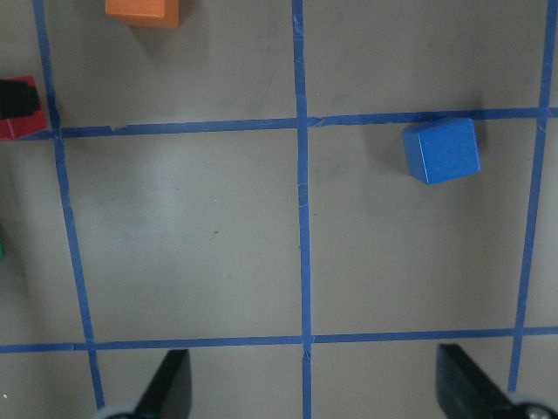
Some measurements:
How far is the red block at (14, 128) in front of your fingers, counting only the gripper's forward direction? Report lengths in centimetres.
around 20.5 cm
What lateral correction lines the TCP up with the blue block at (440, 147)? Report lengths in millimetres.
127 mm right
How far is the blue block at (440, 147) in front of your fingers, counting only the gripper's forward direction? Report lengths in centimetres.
around 20.5 cm
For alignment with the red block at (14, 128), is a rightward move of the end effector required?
no
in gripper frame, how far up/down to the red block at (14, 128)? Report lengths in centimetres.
10.6 cm up
